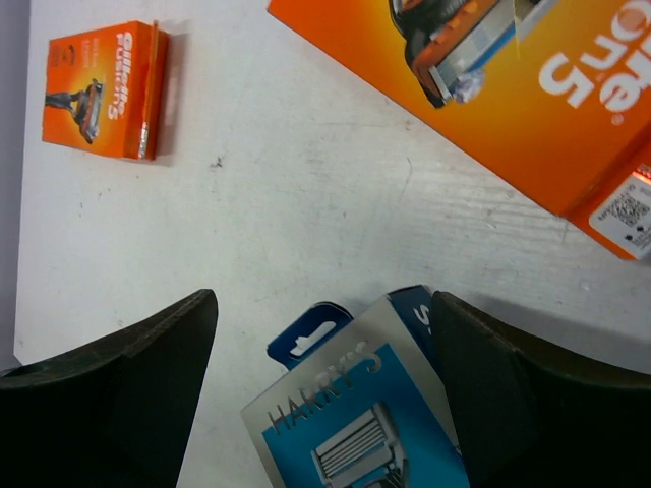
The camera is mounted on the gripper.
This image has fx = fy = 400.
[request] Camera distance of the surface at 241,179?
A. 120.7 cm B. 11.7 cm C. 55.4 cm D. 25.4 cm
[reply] D.
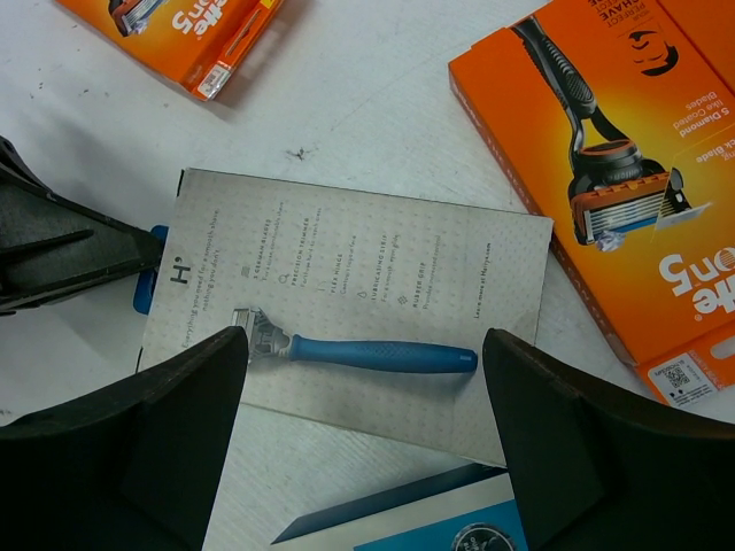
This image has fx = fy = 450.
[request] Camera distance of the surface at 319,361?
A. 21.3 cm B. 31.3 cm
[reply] A.
